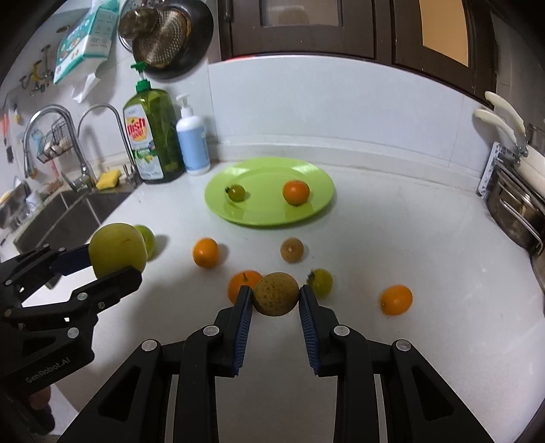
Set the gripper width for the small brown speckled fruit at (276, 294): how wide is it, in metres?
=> I'd estimate 0.026 m.
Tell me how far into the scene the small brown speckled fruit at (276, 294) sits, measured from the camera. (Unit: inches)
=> About 4.3 in.
